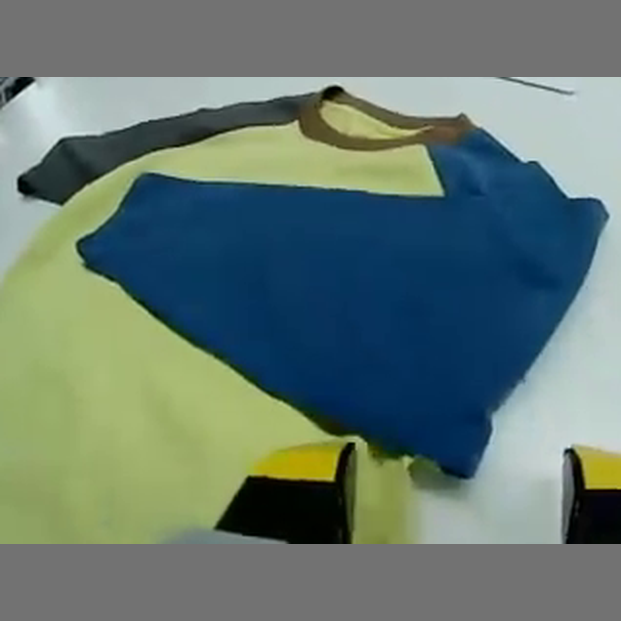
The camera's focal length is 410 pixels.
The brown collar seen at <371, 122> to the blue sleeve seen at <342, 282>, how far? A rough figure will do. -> 6 in
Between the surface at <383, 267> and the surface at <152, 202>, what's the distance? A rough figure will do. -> 7 in
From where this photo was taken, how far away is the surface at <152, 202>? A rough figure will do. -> 11 in
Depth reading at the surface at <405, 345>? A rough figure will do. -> 6 in
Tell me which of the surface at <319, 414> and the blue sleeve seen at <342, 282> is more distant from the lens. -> The blue sleeve seen at <342, 282>
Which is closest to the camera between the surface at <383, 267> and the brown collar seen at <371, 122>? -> The surface at <383, 267>
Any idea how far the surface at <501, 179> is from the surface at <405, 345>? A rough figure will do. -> 5 in
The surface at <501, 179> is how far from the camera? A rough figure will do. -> 8 in
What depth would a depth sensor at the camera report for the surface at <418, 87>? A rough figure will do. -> 12 in
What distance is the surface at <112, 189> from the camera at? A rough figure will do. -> 12 in
